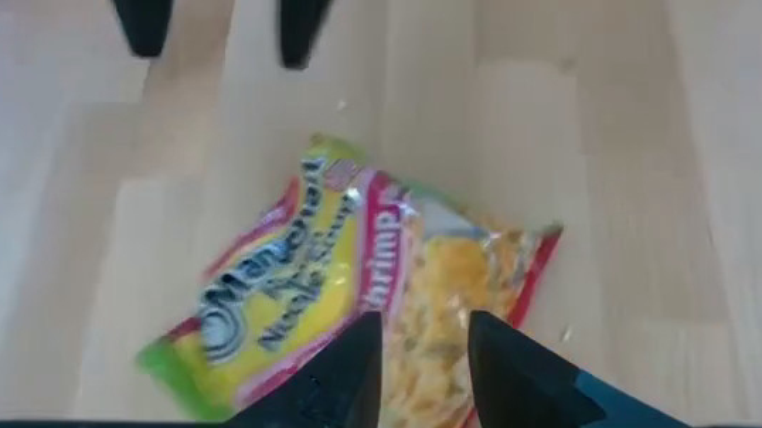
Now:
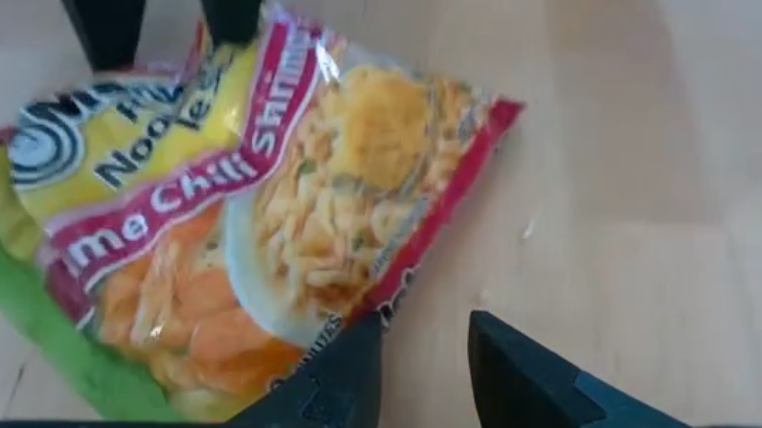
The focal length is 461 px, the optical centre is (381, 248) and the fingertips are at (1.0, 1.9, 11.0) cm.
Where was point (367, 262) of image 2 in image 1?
[457, 405]
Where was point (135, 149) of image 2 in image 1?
[280, 322]
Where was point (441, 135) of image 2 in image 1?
[499, 287]
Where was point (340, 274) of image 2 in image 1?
[438, 414]
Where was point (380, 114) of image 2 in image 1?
[453, 278]
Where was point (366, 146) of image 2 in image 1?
[445, 312]
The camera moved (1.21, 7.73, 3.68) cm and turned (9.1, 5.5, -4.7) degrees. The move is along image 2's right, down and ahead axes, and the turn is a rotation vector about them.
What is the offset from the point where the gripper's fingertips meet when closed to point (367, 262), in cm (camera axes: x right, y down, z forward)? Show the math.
In image 1: (457, 405)
Lens distortion: small
With the camera's turn undone = (457, 405) rotated by (-9.1, -5.5, 4.7) degrees = (399, 494)
Parallax in y = 494 − 262 = 232 px
Pixels from centre = 494 − 248 = 246 px
Depth = (focal length × move down − pixels from centre × move ahead) ÷ parallax = (461 × 7.73 − 246 × 3.68) ÷ 232 = (3563.53 − 905.28) ÷ 232 = 2658.25 ÷ 232 = 11.5 cm
Right of the camera = (x − centre x) × depth ÷ focal length = (367 − 381) × 11.5 ÷ 461 = -0.3 cm
Down from the camera = (y − centre y) × depth ÷ focal length = (262 − 248) × 11.5 ÷ 461 = 0.3 cm
From the fingertips = (right, down, depth) − fingertips = (-0.3, 0.3, 11.5) − (1.0, 1.9, 11.0) = (-1.3, -1.6, 0.5) cm
Is that point where the fingertips would close? maybe
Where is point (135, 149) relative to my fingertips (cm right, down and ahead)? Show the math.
In image 1: (280, 322)
Lens distortion: small
With the camera's turn undone = (280, 322) rotated by (-9.1, -5.5, 4.7) degrees = (218, 392)
Parallax in y = 392 − 149 = 243 px
Pixels from centre = 392 − 248 = 144 px
Depth = (focal length × move down − pixels from centre × move ahead) ÷ parallax = (461 × 7.73 − 144 × 3.68) ÷ 243 = (3563.53 − 529.92) ÷ 243 = 3033.61 ÷ 243 = 12.5 cm
Right of the camera = (x − centre x) × depth ÷ focal length = (135 − 381) × 12.5 ÷ 461 = -6.7 cm
Down from the camera = (y − centre y) × depth ÷ focal length = (149 − 248) × 12.5 ÷ 461 = -2.7 cm
From the fingertips = (right, down, depth) − fingertips = (-6.7, -2.7, 12.5) − (1.0, 1.9, 11.0) = (-7.7, -4.6, 1.5) cm
Is that point where the fingertips would close? no
